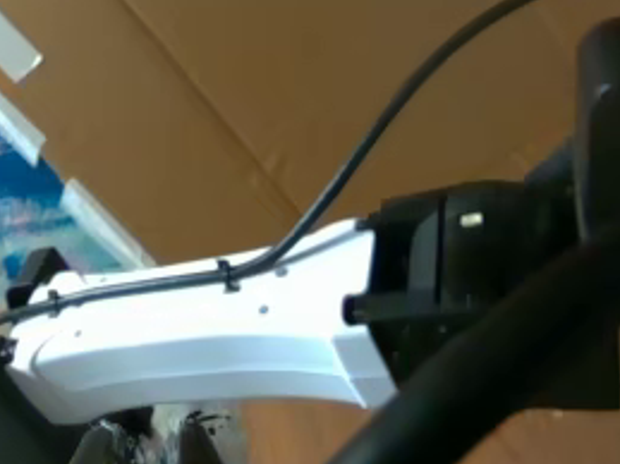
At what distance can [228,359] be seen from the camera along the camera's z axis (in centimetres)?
31.3

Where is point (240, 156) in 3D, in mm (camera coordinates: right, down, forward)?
(-94, -100, 1029)

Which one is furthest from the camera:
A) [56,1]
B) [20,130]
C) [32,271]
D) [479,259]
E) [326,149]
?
[326,149]

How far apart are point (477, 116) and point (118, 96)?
18.09 inches

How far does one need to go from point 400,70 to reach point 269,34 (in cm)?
17.2

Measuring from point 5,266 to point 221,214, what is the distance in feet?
1.032

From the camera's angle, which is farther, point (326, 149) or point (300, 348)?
point (326, 149)

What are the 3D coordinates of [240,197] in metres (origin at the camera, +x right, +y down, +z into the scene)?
(-0.096, -0.047, 1.055)

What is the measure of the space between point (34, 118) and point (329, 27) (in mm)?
386

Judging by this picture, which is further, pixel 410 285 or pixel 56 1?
pixel 56 1

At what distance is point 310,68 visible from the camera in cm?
98.9

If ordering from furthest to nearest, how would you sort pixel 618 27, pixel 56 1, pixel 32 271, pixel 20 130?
1. pixel 20 130
2. pixel 56 1
3. pixel 32 271
4. pixel 618 27

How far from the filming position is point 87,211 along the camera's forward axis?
40.37 inches

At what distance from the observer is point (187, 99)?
38.49 inches

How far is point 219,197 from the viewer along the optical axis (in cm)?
105.0

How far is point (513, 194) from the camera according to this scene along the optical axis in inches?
12.08

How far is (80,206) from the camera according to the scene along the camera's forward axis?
3.351 feet

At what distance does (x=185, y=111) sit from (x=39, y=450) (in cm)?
68.5

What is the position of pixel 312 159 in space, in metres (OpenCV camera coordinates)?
(-0.001, -0.097, 1.047)

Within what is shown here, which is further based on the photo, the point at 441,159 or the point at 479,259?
the point at 441,159

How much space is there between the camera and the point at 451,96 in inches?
40.93

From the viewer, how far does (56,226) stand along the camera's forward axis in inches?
40.42
